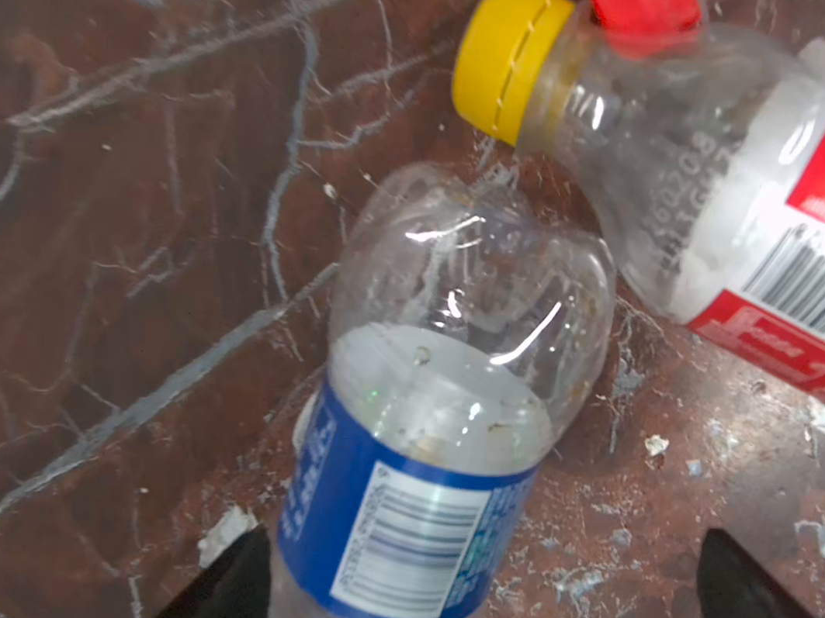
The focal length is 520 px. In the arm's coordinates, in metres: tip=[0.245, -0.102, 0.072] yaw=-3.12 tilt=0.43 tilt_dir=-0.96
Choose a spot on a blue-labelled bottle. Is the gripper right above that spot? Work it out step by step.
Blue-labelled bottle: at (411, 542)
Spot straight below the gripper: (496, 518)
Gap right in the picture ~ -0.016 m
Gap up in the picture ~ -0.004 m
Picture right, in the arm's axes = (cos(yaw), sin(yaw)) = (cos(-3.12), sin(-3.12)) = (-1.000, -0.022)
Picture up, in the arm's axes = (-sin(yaw), cos(yaw)) = (0.022, -1.000)
Move = gap right * picture right + gap up * picture up = -0.016 * (-1.000, -0.022) + (-0.004) * (0.022, -1.000) = (0.016, 0.004) m
New position = tip + move = (0.245, -0.102) + (0.016, 0.004) = (0.261, -0.098) m
Length of the move = sqrt(0.016**2 + 0.004**2) = 0.016 m
Lined up (within 0.02 m)? 0.016 < 0.02, so yes
